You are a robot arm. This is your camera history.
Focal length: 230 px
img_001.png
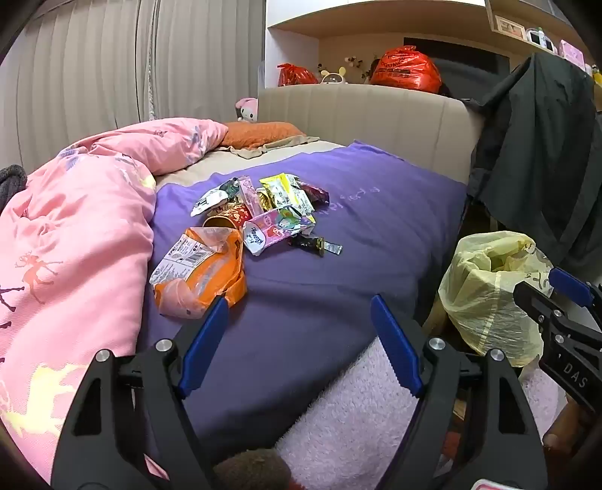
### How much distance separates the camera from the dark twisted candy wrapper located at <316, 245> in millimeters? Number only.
355

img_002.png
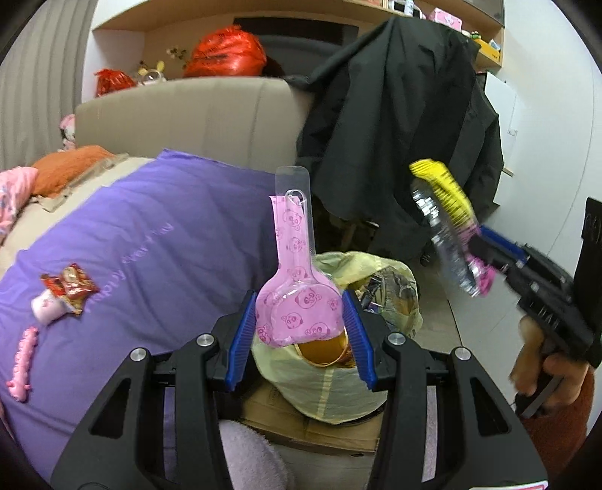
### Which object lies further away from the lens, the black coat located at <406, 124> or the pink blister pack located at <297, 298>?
black coat

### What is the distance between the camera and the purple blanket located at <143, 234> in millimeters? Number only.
404

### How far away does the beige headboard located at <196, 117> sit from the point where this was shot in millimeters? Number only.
725

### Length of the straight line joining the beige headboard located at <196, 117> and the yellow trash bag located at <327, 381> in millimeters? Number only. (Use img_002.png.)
906

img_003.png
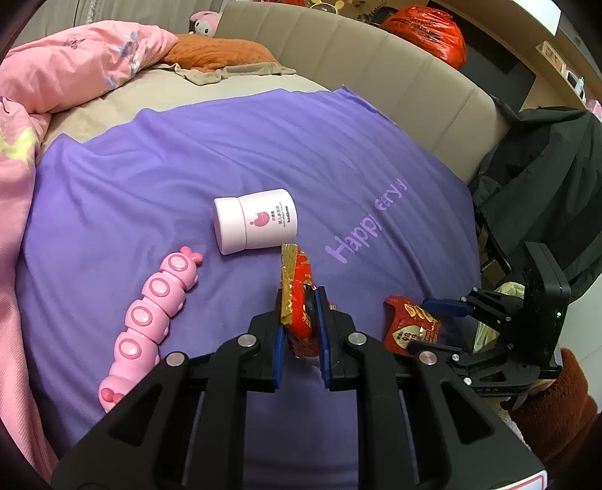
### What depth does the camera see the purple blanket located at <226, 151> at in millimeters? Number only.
278

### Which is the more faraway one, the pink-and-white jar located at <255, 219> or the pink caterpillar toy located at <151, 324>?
pink-and-white jar

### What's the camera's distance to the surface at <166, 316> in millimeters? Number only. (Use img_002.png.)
273

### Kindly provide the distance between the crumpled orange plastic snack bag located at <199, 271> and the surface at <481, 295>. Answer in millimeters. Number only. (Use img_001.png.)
393

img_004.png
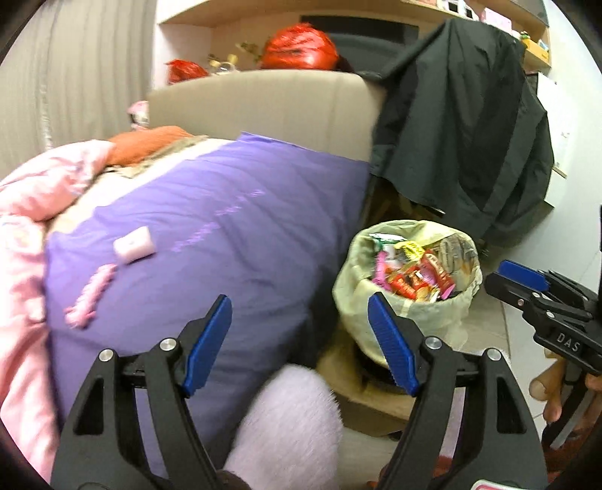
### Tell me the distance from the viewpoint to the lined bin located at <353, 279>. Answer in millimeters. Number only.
318

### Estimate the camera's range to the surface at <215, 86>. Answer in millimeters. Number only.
894

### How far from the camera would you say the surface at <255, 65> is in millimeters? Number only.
1300

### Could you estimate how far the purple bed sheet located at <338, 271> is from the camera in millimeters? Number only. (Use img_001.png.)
324

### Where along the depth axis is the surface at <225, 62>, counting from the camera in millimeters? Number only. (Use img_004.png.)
1150

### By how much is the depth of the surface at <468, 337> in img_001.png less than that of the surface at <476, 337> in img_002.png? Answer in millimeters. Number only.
539

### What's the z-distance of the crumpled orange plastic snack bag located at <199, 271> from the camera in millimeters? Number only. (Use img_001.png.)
273

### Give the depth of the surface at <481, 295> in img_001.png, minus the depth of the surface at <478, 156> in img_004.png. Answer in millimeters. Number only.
-195

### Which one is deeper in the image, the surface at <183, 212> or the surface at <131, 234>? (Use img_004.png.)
surface at <183, 212>

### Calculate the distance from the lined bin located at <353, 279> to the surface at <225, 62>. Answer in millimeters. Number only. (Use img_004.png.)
1603

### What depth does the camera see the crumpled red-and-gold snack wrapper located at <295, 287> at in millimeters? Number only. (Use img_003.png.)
112

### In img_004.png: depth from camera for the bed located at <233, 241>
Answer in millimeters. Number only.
389

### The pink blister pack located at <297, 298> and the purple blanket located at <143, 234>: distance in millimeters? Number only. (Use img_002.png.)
433

